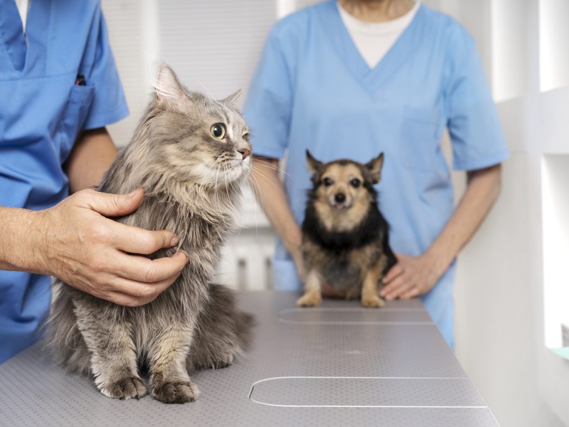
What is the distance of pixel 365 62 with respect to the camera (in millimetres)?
1988

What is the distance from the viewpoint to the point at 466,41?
1.96m

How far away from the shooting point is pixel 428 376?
1.09 m

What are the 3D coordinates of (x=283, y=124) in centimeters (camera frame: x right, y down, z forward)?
(0, -31, 202)

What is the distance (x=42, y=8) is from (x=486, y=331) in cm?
184

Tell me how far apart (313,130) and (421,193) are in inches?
17.0

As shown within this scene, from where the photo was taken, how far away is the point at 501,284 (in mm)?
2035

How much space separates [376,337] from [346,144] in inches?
31.4

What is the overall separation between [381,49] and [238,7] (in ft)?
3.52

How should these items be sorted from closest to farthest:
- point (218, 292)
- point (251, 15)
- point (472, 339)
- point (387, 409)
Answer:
point (387, 409) < point (218, 292) < point (472, 339) < point (251, 15)

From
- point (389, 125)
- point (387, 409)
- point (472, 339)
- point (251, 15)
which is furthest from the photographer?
point (251, 15)

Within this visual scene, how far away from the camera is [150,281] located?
90 centimetres

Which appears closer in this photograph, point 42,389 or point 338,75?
point 42,389

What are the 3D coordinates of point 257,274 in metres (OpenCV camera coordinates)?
(-0.14, 0.30, 2.86)

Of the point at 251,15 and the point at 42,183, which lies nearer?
the point at 42,183

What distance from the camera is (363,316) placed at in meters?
1.59

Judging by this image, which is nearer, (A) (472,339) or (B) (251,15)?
(A) (472,339)

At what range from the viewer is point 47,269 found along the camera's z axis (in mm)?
947

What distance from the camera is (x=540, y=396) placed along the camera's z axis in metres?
1.62

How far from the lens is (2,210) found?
37.8 inches

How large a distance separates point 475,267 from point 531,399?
29.4 inches

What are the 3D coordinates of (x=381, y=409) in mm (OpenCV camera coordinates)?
(155, 311, 925)

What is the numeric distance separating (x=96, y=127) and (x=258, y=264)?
1.49m
